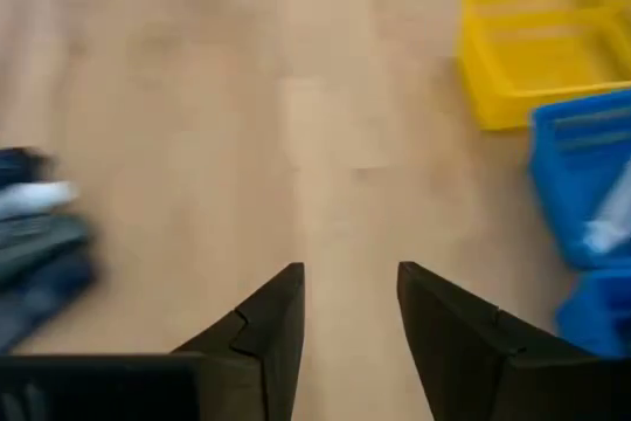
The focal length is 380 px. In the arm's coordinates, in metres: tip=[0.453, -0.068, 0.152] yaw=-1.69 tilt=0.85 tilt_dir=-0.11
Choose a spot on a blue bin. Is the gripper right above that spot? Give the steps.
Blue bin: pixel (619, 294)
Spot straight below the gripper: (334, 353)
Error right in the image ≈ 0.162 m
Error up in the image ≈ 0.025 m
Image right, in the arm's axes = (cos(yaw), sin(yaw)) = (cos(-1.69), sin(-1.69)) = (-0.119, -0.993)
Image up, in the arm's axes = (-sin(yaw), cos(yaw)) = (0.993, -0.119)
Move = error right · image right + error up · image up = 0.162 · (-0.119, -0.993) + 0.025 · (0.993, -0.119) = (0.006, -0.164) m
Target = tip + move = (0.453, -0.068) + (0.006, -0.164) = (0.459, -0.232) m
Length of the move = √(0.006² + (-0.164)²) = 0.164 m
Lined up (within 0.02 m)? 0.164 ≥ 0.02, so no
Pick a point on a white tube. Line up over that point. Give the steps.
White tube: pixel (628, 211)
Spot straight below the gripper: (334, 353)
Error right in the image ≈ 0.204 m
Error up in the image ≈ 0.089 m
Image right, in the arm's axes = (cos(yaw), sin(yaw)) = (cos(-1.69), sin(-1.69)) = (-0.119, -0.993)
Image up, in the arm's axes = (-sin(yaw), cos(yaw)) = (0.993, -0.119)
Move = error right · image right + error up · image up = 0.204 · (-0.119, -0.993) + 0.089 · (0.993, -0.119) = (0.064, -0.213) m
Target = tip + move = (0.453, -0.068) + (0.064, -0.213) = (0.517, -0.281) m
Length of the move = √(0.064² + (-0.213)²) = 0.222 m
Lined up already (within 0.02 m)? 0.222 ≥ 0.02, so no
